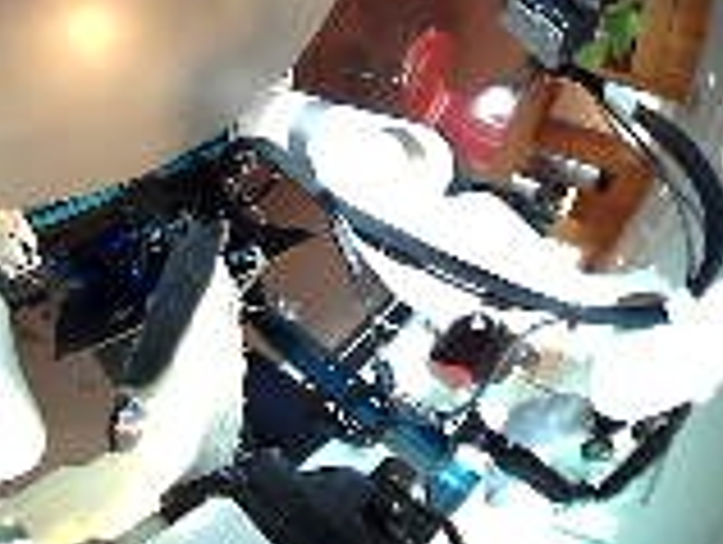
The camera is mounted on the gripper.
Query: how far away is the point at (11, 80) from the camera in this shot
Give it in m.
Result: Roughly 0.174m from the viewpoint.
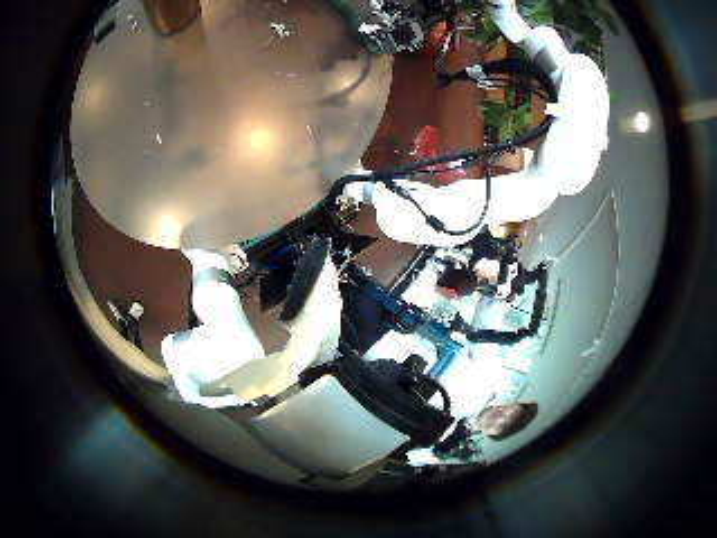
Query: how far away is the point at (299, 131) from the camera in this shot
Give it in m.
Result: Roughly 0.344m from the viewpoint.
